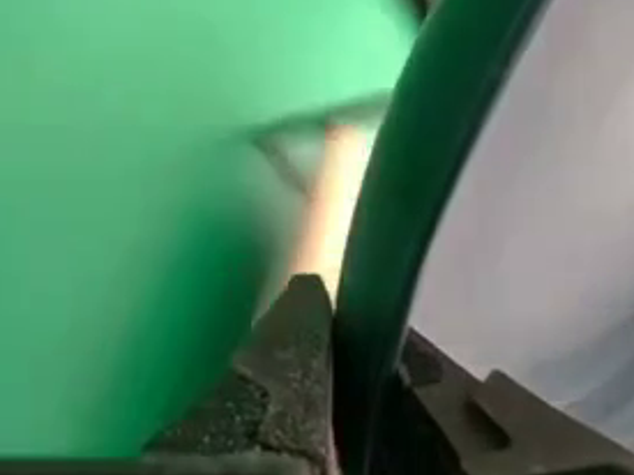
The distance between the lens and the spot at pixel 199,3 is 31.1 centimetres.
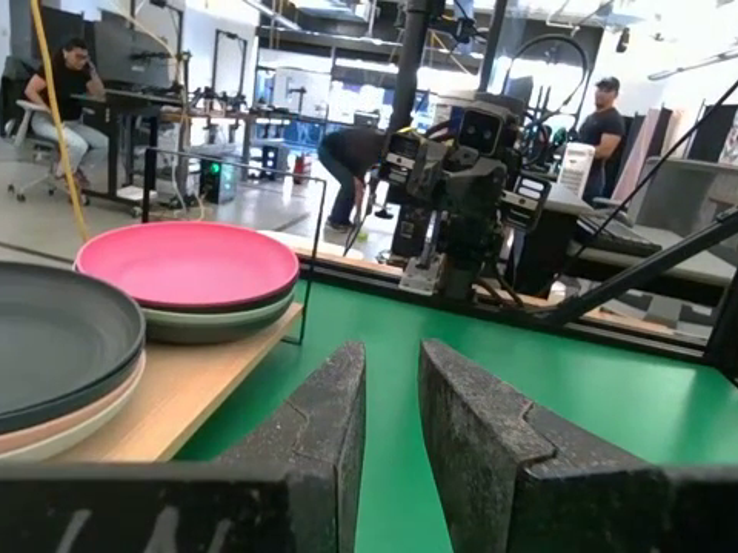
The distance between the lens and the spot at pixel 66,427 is 24.4 centimetres.
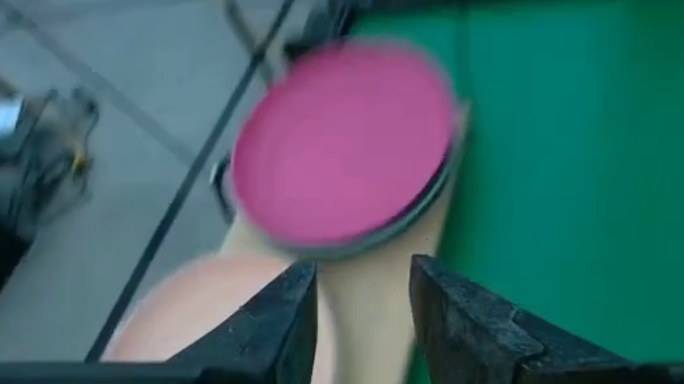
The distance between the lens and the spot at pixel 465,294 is 8.1 centimetres.
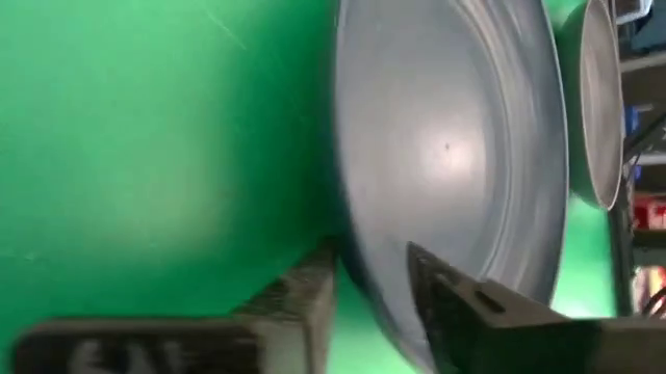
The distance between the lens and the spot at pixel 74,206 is 6.5 centimetres.
